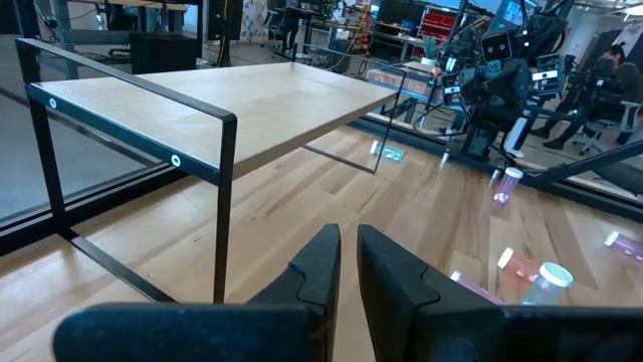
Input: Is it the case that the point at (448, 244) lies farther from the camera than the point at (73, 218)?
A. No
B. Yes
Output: B. Yes
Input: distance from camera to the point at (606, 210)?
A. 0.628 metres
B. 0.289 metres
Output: A. 0.628 metres
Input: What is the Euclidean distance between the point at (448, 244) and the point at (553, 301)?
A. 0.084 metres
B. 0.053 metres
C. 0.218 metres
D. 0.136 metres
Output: D. 0.136 metres
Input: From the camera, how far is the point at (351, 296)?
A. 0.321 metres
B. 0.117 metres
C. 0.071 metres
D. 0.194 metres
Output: A. 0.321 metres
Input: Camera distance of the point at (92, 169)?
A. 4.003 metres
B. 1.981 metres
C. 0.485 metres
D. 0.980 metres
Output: B. 1.981 metres
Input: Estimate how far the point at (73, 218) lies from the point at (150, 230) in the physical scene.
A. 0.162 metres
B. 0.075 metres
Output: B. 0.075 metres
